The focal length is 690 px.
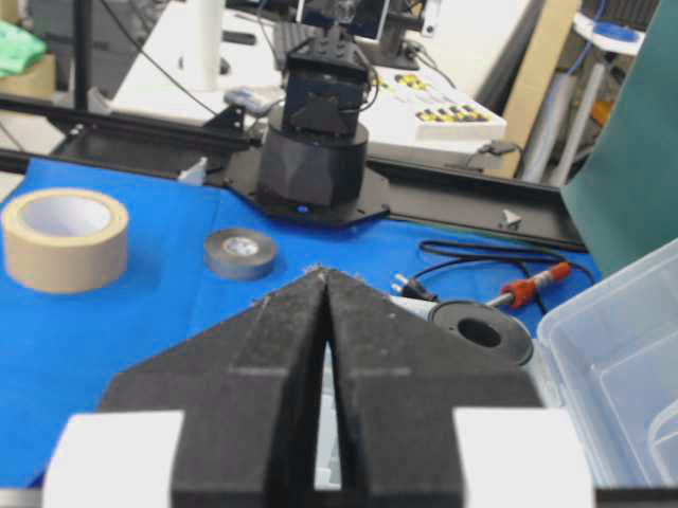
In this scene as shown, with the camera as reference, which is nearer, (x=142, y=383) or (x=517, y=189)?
(x=142, y=383)

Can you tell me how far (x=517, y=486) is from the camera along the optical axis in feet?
0.257

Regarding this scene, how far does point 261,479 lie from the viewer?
0.077 metres

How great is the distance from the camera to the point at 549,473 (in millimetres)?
79

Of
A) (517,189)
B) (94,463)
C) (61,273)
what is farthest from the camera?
(517,189)

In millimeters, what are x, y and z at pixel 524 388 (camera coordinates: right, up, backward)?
(24, -16, -88)

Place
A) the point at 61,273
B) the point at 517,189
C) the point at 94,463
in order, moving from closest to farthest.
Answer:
the point at 94,463, the point at 61,273, the point at 517,189

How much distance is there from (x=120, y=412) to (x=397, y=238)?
0.682m

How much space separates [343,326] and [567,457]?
0.145 feet

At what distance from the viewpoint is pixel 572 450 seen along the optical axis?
0.079 metres

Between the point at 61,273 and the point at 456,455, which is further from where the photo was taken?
the point at 61,273

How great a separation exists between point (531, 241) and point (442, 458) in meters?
0.722

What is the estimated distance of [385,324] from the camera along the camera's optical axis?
11.5 centimetres

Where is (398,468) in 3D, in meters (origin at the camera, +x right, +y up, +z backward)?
(0.007, -0.022, -0.076)

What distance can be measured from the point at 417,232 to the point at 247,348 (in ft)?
2.218

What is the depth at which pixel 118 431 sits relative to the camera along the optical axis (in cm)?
7.7

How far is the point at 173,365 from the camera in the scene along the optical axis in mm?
93

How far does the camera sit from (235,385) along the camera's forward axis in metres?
0.087

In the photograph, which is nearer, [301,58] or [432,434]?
[432,434]

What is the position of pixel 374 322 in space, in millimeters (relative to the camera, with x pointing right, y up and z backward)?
(7, -10, -117)

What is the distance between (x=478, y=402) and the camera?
0.276 ft
